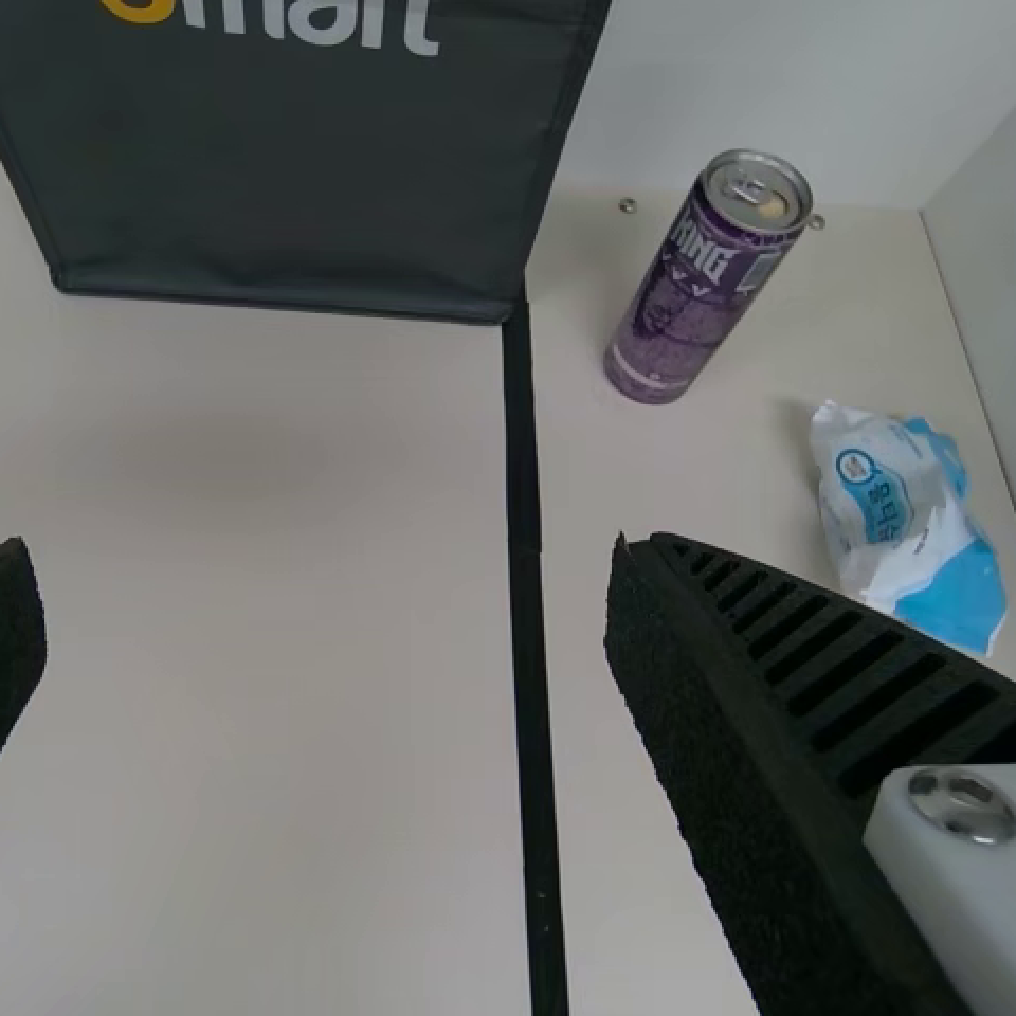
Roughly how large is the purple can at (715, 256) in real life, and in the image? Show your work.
True size ≈ 15.4 cm
Edges: (624, 393), (780, 159)
Size in the image = √((780 - 624)² + (393 - 159)²) = 281 px
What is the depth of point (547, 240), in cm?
57.6
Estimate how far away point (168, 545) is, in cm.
46.2
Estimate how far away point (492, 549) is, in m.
0.475
